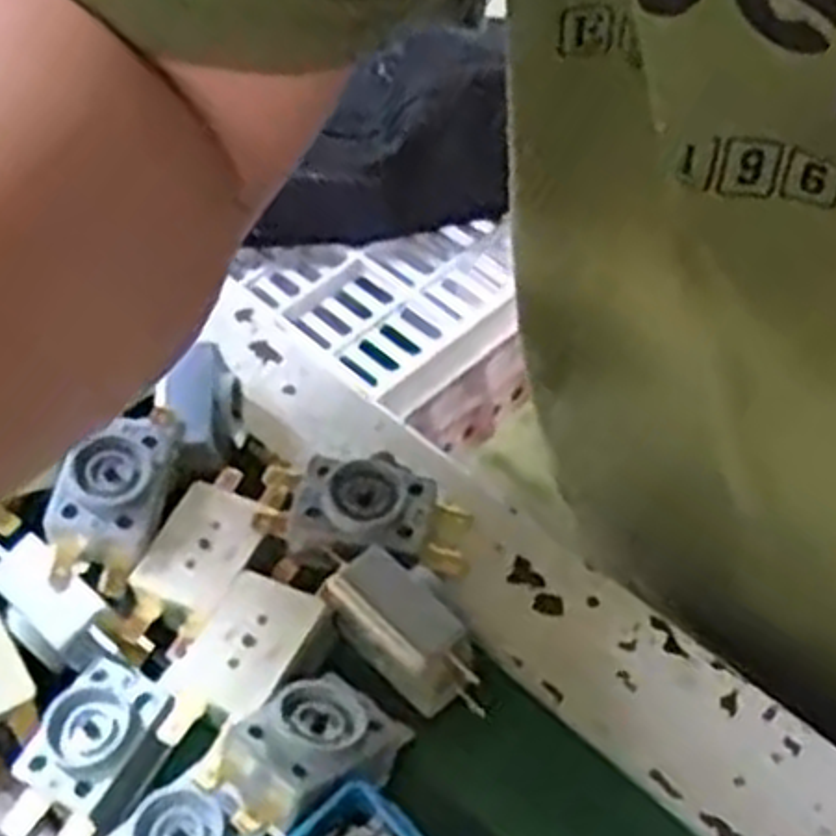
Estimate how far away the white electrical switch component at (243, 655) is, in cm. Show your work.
Edge pixels: (283, 583), (165, 739)
Actual size ≈ 5.0 cm
Size in the image = √((283 - 165)² + (739 - 583)²) = 196 px
Focal length ≈ 1300 px
Depth = focal length × actual size / size in the image = 1300 × 5.0 / 196 = 33.2 cm
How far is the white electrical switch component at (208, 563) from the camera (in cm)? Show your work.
Edge pixels: (240, 473), (132, 623)
Actual size ≈ 5.1 cm
Size in the image = √((240 - 132)² + (623 - 473)²) = 185 px
Depth = focal length × actual size / size in the image = 1300 × 5.1 / 185 = 35.8 cm
